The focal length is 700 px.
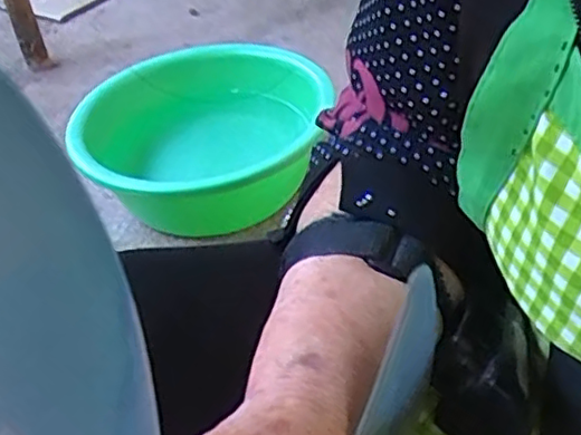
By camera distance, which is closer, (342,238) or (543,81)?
(543,81)

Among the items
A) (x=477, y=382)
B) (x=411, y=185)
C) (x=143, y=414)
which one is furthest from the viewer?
(x=411, y=185)

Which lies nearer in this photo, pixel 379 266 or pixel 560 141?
pixel 560 141

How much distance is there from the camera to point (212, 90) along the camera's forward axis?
108.3 centimetres

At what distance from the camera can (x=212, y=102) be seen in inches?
42.01

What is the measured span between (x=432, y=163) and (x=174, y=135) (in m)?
0.733

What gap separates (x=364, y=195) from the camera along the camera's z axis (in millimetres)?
298

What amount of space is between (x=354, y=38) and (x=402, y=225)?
0.103 metres

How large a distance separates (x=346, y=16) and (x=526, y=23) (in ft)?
4.516

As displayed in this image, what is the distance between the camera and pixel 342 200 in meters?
0.297

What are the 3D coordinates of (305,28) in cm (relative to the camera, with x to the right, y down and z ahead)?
(3.2, -40.3, 149.5)

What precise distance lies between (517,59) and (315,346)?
0.112 metres

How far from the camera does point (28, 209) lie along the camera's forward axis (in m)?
0.164

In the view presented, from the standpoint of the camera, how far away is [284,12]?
1.516 m

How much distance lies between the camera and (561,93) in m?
0.213

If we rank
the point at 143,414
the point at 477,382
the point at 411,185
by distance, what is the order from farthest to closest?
the point at 411,185, the point at 477,382, the point at 143,414

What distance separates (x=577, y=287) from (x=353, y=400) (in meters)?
0.079

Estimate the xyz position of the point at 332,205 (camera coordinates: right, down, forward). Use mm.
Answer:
(18, -5, 307)

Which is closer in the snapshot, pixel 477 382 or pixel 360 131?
pixel 477 382

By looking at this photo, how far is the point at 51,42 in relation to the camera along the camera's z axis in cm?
143.5

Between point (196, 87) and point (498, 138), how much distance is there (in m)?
0.891

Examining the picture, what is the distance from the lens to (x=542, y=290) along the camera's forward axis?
0.799 feet

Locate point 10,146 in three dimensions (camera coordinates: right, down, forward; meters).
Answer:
(-0.063, -0.016, 0.156)
